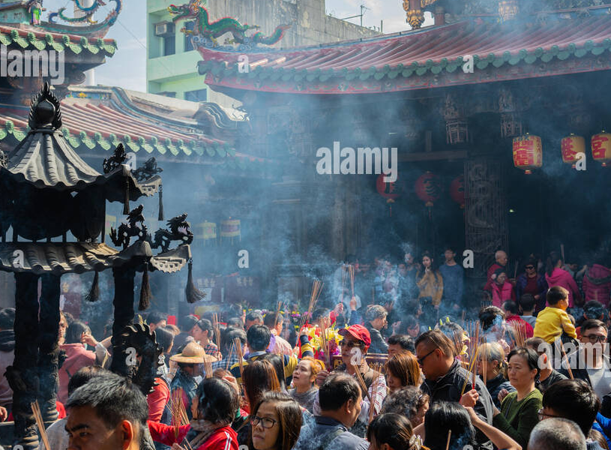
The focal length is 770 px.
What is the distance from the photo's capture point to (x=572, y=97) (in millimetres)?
10744

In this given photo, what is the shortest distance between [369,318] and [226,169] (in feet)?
18.0

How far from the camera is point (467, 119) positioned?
11.5 m

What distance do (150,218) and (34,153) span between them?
750cm

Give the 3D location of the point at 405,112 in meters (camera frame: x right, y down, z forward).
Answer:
(1.58, -1.78, 12.08)

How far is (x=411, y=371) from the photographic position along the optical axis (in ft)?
15.1

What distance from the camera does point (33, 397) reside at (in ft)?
16.1

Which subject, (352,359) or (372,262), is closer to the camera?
(352,359)

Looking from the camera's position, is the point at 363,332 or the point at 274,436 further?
the point at 363,332

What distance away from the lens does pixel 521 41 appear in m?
11.2

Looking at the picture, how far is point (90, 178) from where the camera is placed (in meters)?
4.86

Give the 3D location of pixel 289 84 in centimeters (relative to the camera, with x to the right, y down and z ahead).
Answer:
(-25, -218, 1198)

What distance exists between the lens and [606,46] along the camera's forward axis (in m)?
9.51

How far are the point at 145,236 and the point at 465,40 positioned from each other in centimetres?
854

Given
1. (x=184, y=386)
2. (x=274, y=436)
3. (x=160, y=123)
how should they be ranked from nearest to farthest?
(x=274, y=436)
(x=184, y=386)
(x=160, y=123)

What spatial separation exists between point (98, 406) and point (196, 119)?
11348mm

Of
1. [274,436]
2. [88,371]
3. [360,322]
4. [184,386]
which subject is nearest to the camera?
[274,436]

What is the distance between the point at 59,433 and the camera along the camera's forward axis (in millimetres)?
3973

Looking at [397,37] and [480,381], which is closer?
[480,381]

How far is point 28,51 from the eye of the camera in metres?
10.7

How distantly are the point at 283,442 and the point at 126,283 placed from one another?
1.80 m

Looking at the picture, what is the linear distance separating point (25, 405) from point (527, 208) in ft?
32.2

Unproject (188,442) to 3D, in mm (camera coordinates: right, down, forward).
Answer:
(-587, 1095, 4005)
